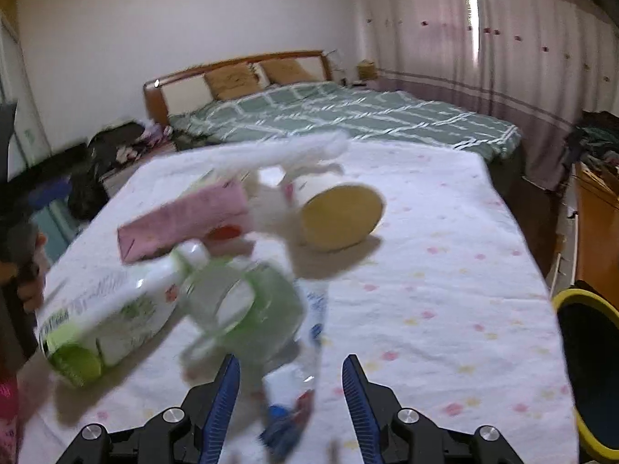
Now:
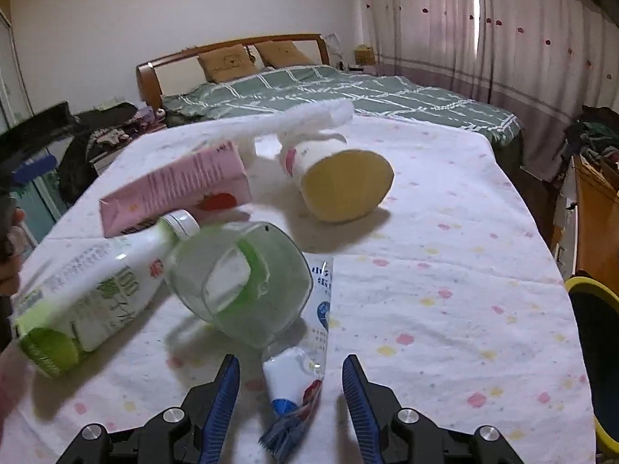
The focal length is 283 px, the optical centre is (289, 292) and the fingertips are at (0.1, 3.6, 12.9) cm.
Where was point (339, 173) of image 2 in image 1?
[333, 206]
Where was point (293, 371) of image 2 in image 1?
[289, 383]
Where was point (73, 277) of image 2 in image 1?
[96, 301]
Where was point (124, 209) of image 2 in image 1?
[140, 239]
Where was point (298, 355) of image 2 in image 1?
[293, 370]
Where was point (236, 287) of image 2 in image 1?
[241, 310]
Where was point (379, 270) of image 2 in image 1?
[369, 294]
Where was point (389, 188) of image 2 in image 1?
[380, 217]
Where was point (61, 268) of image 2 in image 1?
[85, 292]
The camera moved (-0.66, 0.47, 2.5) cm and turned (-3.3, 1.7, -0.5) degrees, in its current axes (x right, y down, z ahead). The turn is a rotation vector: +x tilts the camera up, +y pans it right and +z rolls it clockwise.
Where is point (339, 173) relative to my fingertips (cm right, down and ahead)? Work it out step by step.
Match in image 1: (333, 206)
Lens distortion: too large to triangulate
Depth by eye ≈ 18.9 cm
Right of the camera ≈ 3.6 cm
Down from the camera ≈ -8.6 cm
From the fingertips = (right, down, depth) − fingertips = (3.6, -8.6, 18.9) − (0.1, 3.6, 12.9) = (3.5, -12.2, 6.0) cm
Is that point where the fingertips would close? no
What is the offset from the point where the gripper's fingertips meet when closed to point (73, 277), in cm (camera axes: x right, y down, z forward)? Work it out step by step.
Match in image 1: (96, 301)
Lens distortion: too large to triangulate
Depth by eye ≈ 13.7 cm
Right of the camera ≈ -13.4 cm
Down from the camera ≈ -1.0 cm
From the fingertips = (right, down, depth) − fingertips = (-13.4, -1.0, 13.7) − (0.1, 3.6, 12.9) = (-13.5, -4.6, 0.8) cm
Is that point where the fingertips would close? no
